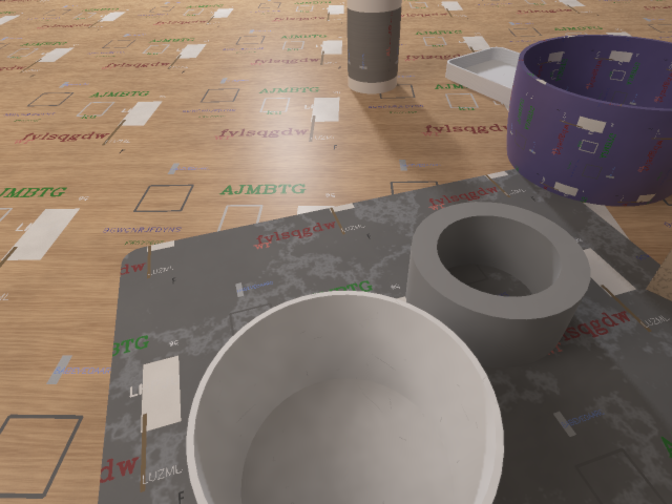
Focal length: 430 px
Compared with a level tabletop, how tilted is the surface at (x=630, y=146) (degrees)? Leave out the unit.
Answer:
86
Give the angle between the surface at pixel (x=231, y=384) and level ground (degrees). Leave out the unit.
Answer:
88
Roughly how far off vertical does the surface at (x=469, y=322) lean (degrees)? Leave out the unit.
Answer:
0
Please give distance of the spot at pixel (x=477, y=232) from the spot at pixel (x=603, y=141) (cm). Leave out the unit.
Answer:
13.5
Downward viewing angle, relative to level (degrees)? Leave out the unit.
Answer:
43
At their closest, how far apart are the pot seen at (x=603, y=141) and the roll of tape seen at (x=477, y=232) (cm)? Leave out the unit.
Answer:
9.8
